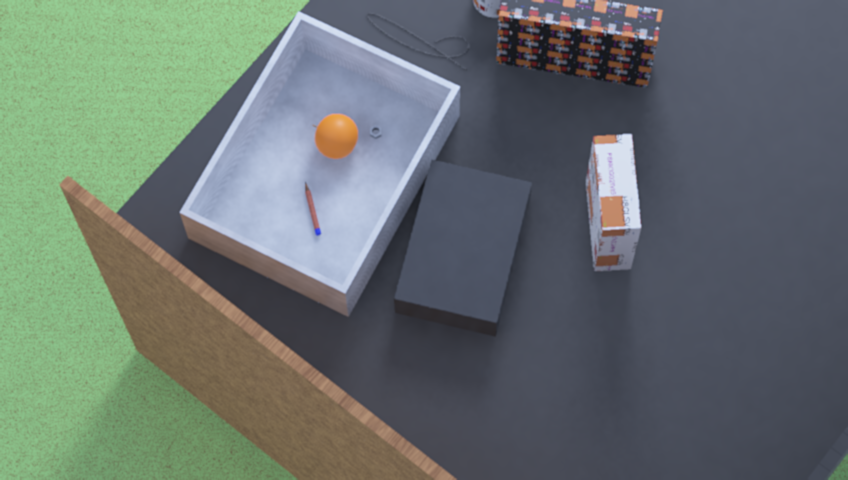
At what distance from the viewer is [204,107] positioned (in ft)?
13.89

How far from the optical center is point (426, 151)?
3.40 metres

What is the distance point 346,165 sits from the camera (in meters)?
3.50

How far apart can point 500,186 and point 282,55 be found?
423mm

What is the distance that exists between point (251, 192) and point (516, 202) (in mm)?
446

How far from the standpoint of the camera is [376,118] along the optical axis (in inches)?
139.02

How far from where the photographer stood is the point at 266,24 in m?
4.30

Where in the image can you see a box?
[613,202]

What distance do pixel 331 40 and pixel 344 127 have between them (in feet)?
0.50

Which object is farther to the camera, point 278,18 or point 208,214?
point 278,18

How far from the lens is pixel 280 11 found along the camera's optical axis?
4305 millimetres

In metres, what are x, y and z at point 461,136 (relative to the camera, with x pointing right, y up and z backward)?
(0.063, 0.174, -3.522)

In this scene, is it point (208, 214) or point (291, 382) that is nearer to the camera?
point (291, 382)

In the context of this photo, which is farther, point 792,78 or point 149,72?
point 149,72

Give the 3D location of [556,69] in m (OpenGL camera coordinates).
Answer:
(0.224, 0.289, -3.545)

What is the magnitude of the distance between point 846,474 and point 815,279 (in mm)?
672

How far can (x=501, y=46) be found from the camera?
11.486 feet

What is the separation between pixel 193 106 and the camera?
4.23 metres
